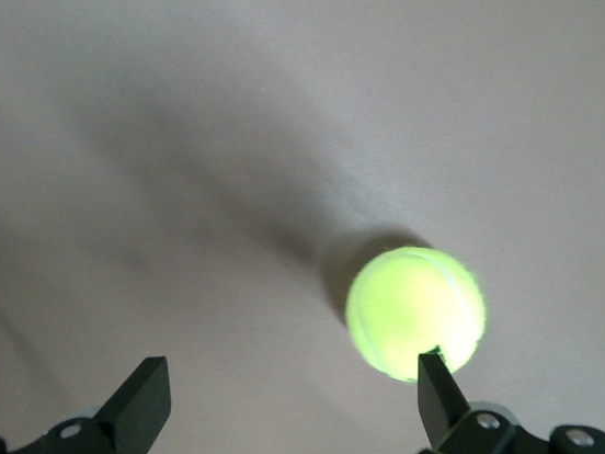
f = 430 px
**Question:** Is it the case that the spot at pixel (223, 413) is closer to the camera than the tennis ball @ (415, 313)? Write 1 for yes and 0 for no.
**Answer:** 0

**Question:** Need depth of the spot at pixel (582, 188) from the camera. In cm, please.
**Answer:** roughly 22.9 centimetres

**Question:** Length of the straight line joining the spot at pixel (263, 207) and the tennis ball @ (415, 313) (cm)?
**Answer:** roughly 9.6 centimetres

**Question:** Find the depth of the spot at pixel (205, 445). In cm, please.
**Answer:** roughly 24.5 centimetres

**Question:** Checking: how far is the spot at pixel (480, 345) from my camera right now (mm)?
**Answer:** roughly 242 millimetres

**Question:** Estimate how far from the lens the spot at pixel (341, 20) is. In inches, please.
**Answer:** roughly 8.5 inches

